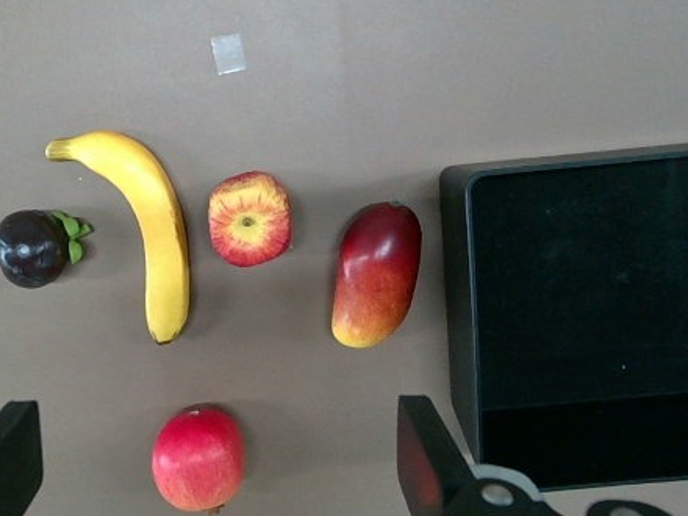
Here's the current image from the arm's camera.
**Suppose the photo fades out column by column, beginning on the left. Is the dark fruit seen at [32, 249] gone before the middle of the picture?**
yes

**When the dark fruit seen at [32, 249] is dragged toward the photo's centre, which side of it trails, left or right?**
left

